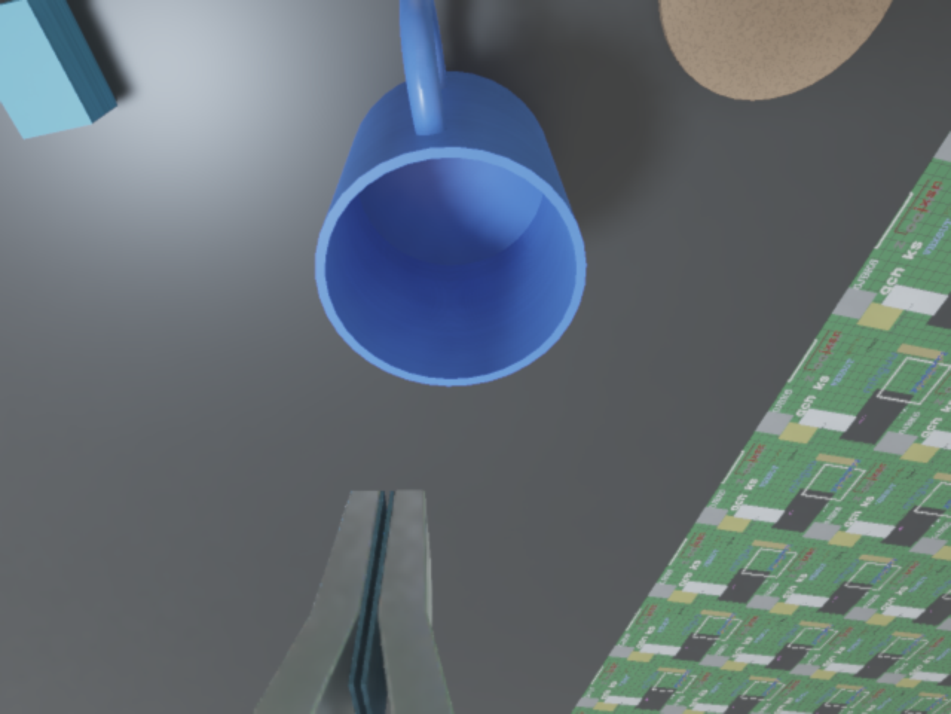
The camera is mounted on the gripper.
> How far should I advance the hand so its fingertips are level with the block (inches)? Digits only.
6.8
> What's the approach distance from the fingertips to pixel (119,21) (inches)? Digits only.
7.8
> How far off is the mug from the hand's fingertips (inches)? Digits only.
8.0
> How far is the block displaced sideways from the gripper fingers (inches)? Digits only. Positive means right.
-5.5
